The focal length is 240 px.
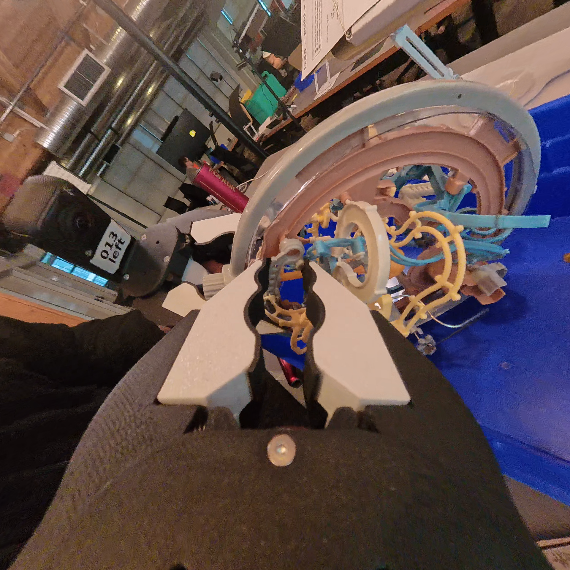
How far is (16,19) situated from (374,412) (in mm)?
5372

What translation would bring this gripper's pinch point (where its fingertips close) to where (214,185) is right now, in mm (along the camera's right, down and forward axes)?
(-193, -257, 504)

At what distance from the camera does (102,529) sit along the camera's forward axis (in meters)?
0.039

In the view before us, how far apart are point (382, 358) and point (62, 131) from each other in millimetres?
5320

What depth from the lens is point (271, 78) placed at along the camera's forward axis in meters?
2.875

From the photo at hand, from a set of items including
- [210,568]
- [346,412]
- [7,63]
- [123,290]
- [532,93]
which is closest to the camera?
[210,568]

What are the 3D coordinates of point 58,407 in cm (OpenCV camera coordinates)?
(-23.1, 12.5, 24.4)

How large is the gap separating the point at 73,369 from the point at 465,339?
47.1 cm

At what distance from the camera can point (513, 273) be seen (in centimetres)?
20.8

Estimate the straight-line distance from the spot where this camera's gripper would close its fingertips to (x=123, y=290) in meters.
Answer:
0.153

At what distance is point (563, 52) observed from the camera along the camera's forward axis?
26.3 centimetres

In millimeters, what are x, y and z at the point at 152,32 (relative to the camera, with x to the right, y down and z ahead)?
(-2436, -4645, 4395)

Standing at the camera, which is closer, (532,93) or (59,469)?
(59,469)

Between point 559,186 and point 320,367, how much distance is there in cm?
25.6

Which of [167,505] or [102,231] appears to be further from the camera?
[102,231]

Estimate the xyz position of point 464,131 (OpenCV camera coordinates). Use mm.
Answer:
(88, -75, 117)

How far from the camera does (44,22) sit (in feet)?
10.490

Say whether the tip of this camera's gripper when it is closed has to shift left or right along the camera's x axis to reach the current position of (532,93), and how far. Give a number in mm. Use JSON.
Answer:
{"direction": "right", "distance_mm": 275}

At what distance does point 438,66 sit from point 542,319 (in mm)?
354

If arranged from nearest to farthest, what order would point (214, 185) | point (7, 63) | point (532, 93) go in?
1. point (532, 93)
2. point (214, 185)
3. point (7, 63)

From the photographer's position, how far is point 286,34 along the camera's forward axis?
1.641 meters

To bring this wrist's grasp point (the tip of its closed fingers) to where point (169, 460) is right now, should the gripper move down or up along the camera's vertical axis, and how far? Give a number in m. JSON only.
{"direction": "down", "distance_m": 0.050}

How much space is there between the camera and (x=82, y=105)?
3556mm

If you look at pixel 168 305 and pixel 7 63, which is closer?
pixel 168 305

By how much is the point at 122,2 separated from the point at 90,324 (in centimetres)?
639.1

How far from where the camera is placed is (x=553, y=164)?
18.0cm

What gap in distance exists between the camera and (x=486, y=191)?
137mm
